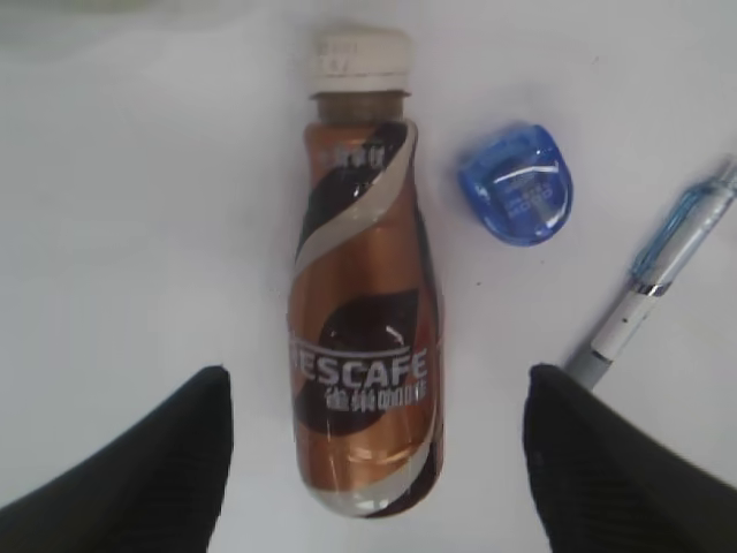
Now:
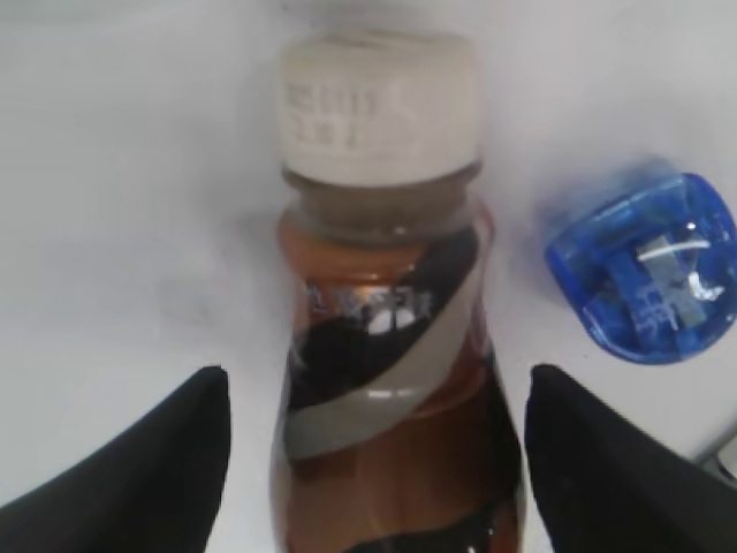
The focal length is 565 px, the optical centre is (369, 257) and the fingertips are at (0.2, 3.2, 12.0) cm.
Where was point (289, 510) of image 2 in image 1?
[306, 291]
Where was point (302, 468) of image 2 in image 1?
[315, 263]
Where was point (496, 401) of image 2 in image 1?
[423, 238]
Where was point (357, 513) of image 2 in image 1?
[343, 283]
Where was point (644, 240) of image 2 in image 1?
[513, 162]
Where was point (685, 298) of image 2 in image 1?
[536, 195]
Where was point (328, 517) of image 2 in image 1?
[327, 291]
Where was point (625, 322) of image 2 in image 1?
[502, 212]
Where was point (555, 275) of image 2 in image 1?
[463, 188]
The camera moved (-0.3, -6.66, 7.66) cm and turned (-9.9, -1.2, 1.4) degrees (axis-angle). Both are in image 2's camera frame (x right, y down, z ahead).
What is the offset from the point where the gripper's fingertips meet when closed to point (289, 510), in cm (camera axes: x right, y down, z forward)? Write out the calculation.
Same point in image 1: (306, 291)
Lens distortion: small
Corrected for the turn = (306, 291) rotated by (9.9, 1.2, -1.4) degrees = (317, 194)
Parallax in y = 194 - 510 = -316 px
Pixels from centre = 194 - 257 = -63 px
Depth = (focal length * move down - pixels from centre * move ahead) / parallax = (565 * (-6.66) - (-63) * 7.66) / (-316) = (-3762.9 - (-482.58)) / (-316) = -3280.32 / (-316) = 10.4 cm
Right of the camera = (x - centre x) * depth / focal length = (289 - 369) * 10.4 / 565 = -1.5 cm
Down from the camera = (y - centre y) * depth / focal length = (510 - 257) * 10.4 / 565 = 4.7 cm
From the fingertips = (right, down, depth) - fingertips = (-1.5, 4.7, 10.4) - (0.2, 3.2, 12.0) = (-1.7, 1.5, -1.6) cm
Between the fingers? yes
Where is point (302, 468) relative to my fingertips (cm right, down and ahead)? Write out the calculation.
Same point in image 1: (315, 263)
Lens distortion: small
Corrected for the turn = (315, 263) rotated by (9.9, 1.2, -1.4) degrees = (325, 166)
Parallax in y = 166 - 468 = -302 px
Pixels from centre = 166 - 257 = -91 px
Depth = (focal length * move down - pixels from centre * move ahead) / parallax = (565 * (-6.66) - (-91) * 7.66) / (-302) = (-3762.9 - (-697.06)) / (-302) = -3065.84 / (-302) = 10.2 cm
Right of the camera = (x - centre x) * depth / focal length = (302 - 369) * 10.2 / 565 = -1.2 cm
Down from the camera = (y - centre y) * depth / focal length = (468 - 257) * 10.2 / 565 = 3.8 cm
From the fingertips = (right, down, depth) - fingertips = (-1.2, 3.8, 10.2) - (0.2, 3.2, 12.0) = (-1.4, 0.6, -1.8) cm
Between the fingers? yes
